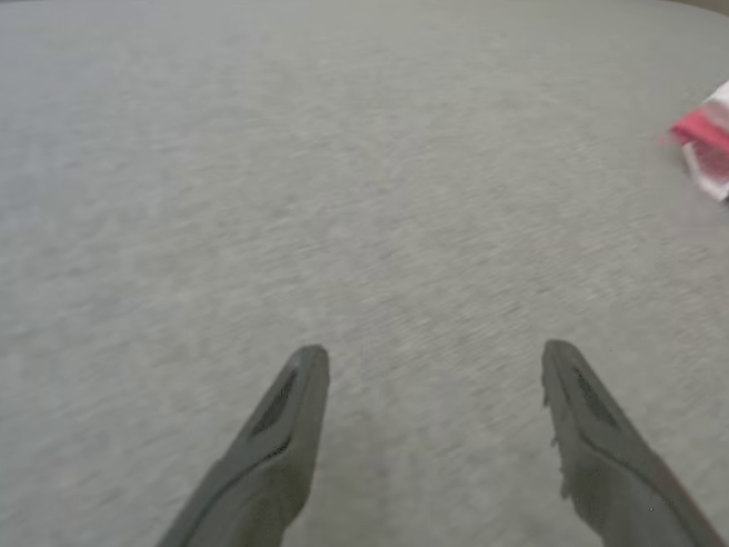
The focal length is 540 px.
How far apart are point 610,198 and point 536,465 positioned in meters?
0.118

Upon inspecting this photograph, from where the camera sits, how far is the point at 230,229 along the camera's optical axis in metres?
0.153

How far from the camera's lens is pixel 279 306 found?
0.447ft

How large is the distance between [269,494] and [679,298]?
144 millimetres

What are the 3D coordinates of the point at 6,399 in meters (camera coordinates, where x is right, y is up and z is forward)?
(-0.069, -0.025, 0.111)

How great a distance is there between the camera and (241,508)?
72mm

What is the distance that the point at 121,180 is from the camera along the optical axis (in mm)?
162

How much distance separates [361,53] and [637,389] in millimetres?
188

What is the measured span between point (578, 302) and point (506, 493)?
6.5 centimetres

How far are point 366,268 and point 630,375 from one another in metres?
0.077

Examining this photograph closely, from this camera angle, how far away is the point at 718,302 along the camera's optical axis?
164mm

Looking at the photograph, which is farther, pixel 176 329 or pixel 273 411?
pixel 176 329

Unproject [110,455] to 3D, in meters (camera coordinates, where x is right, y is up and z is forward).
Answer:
(-0.048, -0.034, 0.106)

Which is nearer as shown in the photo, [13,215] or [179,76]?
[13,215]

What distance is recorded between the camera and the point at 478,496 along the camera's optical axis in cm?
10.9

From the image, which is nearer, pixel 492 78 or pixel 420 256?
pixel 420 256

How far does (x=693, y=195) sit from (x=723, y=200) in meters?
0.013

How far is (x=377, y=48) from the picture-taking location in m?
0.260

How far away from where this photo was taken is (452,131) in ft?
0.685

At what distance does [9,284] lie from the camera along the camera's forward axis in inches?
5.16

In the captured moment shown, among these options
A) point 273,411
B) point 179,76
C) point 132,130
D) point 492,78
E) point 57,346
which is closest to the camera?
point 273,411

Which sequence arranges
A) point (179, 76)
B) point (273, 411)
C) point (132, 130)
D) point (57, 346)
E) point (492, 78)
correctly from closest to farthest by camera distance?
point (273, 411), point (57, 346), point (132, 130), point (179, 76), point (492, 78)

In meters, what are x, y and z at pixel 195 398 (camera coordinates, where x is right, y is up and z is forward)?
(-0.035, -0.026, 0.116)
